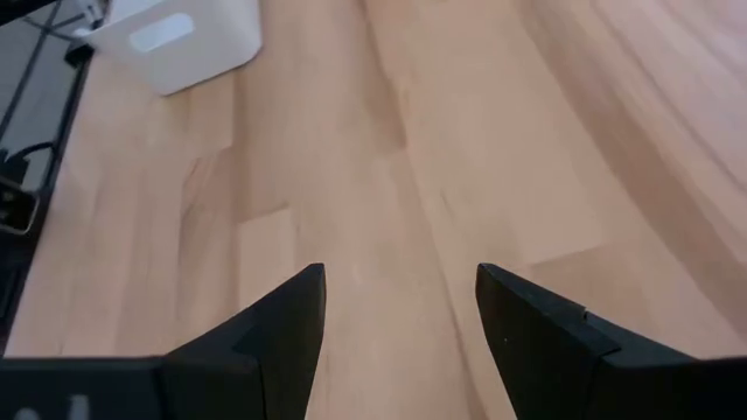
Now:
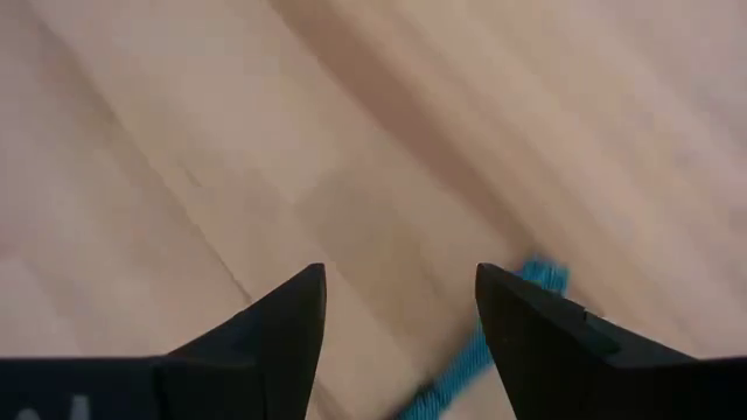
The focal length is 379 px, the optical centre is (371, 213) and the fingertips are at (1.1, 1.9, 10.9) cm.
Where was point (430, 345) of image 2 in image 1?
out of view
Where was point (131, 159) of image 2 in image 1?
[401, 175]
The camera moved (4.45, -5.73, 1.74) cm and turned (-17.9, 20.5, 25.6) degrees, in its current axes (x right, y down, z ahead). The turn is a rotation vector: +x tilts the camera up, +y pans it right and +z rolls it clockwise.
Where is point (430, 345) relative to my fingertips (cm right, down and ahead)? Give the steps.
Match in image 1: out of view, so can't triangulate
Depth by eye: about 19.5 cm
Right of the camera = (x - centre x) * depth / focal length = (430 - 371) * 19.5 / 379 = 3.0 cm
Down from the camera = (y - centre y) * depth / focal length = (345 - 213) * 19.5 / 379 = 6.8 cm
Offset = (right, down, depth) - fingertips = (3.0, 6.8, 19.5) - (1.1, 1.9, 10.9) = (1.9, 4.9, 8.6) cm
If I closed now, would that point be between the fingertips? no
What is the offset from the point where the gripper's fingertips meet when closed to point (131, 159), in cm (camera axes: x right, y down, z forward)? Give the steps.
Match in image 1: (401, 175)
Lens distortion: small
Corrected for the turn = (401, 175) rotated by (17.9, -20.5, -25.6) degrees = (211, 67)
Parallax in y = 67 - 159 = -92 px
Pixels from centre = 67 - 213 = -146 px
Depth = (focal length * move down - pixels from centre * move ahead) / parallax = (379 * (-5.73) - (-146) * 1.74) / (-92) = (-2171.67 - (-254.04)) / (-92) = -1917.63 / (-92) = 20.8 cm
Right of the camera: about -13.3 cm
Down from the camera: about -3.0 cm
Offset = (right, down, depth) - fingertips = (-13.3, -3.0, 20.8) - (1.1, 1.9, 10.9) = (-14.4, -4.9, 9.9) cm
If I closed now, would that point be between the fingertips? no
